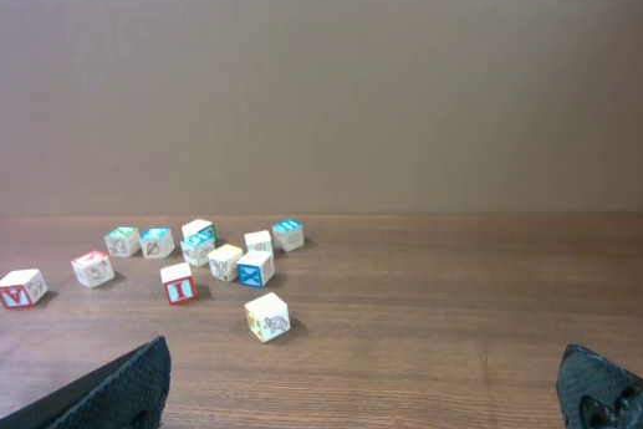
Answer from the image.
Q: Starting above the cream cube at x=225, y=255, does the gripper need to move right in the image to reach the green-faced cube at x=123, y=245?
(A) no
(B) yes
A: (A)
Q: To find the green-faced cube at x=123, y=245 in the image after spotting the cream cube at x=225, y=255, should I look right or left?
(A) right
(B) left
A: (B)
